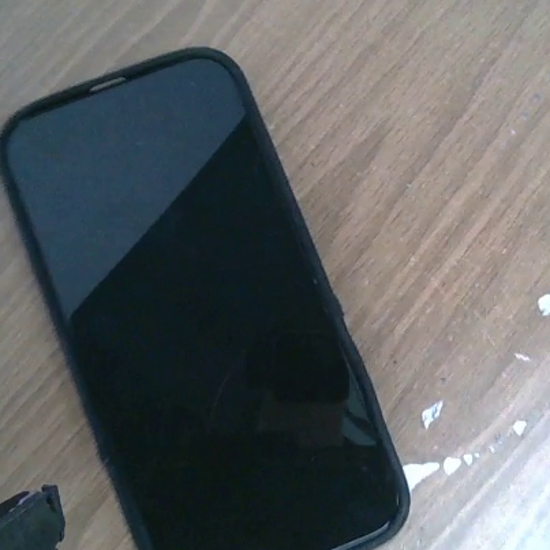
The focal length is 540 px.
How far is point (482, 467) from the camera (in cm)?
15.9
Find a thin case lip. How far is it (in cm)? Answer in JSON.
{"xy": [370, 542], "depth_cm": 15.3}
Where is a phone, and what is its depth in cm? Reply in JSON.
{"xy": [225, 386], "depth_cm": 15.3}
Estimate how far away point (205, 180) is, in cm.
15.5
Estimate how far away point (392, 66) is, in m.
0.165
